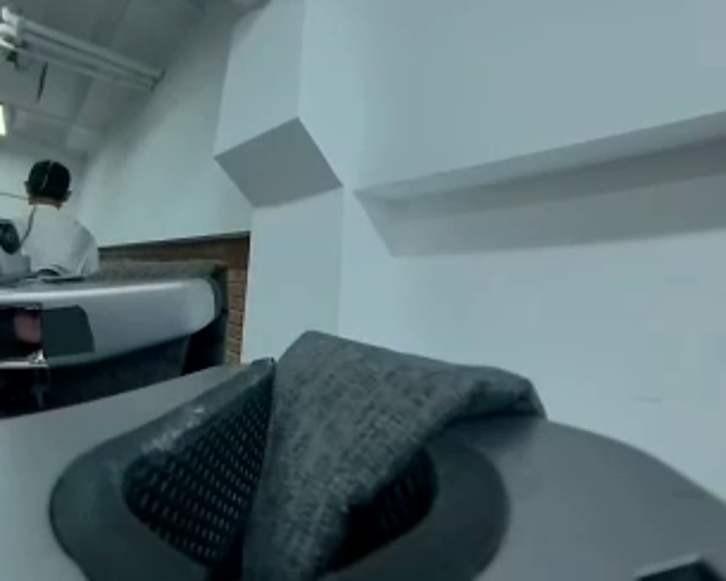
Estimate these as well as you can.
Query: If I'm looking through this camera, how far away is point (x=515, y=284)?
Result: Estimated at 76.9 cm.
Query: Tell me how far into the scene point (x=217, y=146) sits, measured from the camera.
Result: Maybe 97.8 cm.
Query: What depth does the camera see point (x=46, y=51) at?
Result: I'd estimate 175.9 cm.
